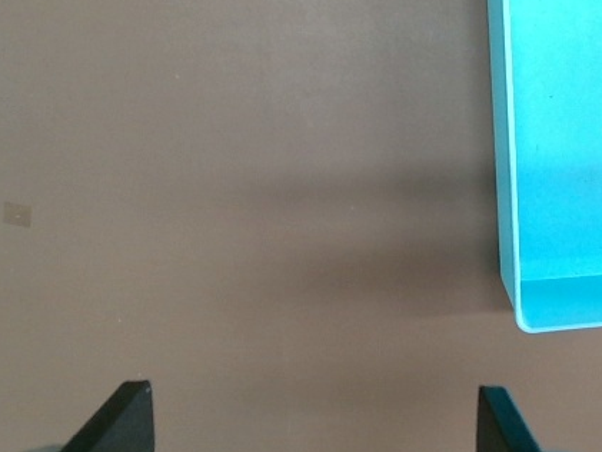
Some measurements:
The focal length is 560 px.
(1) How far is point <42, 200> from where the picture was taken, in centimeters? Answer in JSON.
Solution: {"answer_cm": 60}
(2) Assess if point <87, 345> is at a larger distance from the camera than the box at <509, 139>. Answer in JSON.
Solution: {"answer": true}
(3) Measure how far the box at <509, 139> and point <87, 345> are from each other. In centimeters, please. Answer in JSON.
Solution: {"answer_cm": 49}
